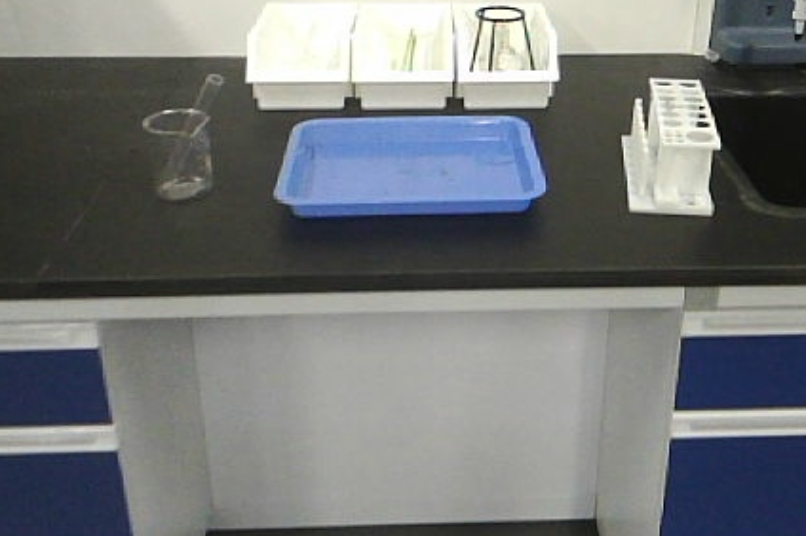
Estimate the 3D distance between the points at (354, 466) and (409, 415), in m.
0.147
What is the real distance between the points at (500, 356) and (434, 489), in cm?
30.1
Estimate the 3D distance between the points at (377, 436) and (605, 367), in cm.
41.0
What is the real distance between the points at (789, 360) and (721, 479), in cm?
19.8
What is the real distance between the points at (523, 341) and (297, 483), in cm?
49.5
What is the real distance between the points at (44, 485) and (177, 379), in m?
0.217
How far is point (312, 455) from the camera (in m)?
1.628
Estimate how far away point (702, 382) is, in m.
1.157
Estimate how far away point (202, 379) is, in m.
1.477
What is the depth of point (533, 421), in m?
1.609
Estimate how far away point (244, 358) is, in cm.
153.7
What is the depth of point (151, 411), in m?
1.212
